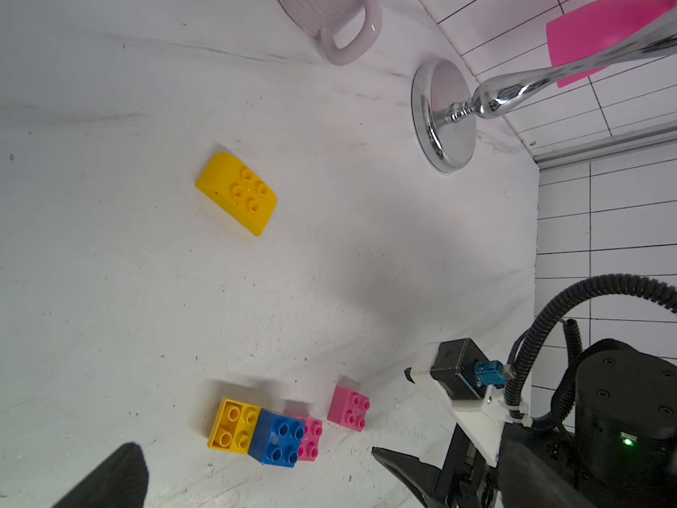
Is the straight-line distance between the gripper's fingertips and the pink square brick at (314,425) at most 40 cm? Yes or no?
Answer:
Yes
quick one: in the image, would the yellow lego brick at (230,183) go down or up to get to the pink square brick at (314,425)?
Answer:
down
Horizontally, does moving the gripper right lead away from the yellow lego brick at (230,183)? Yes or no?
Answer:
Yes
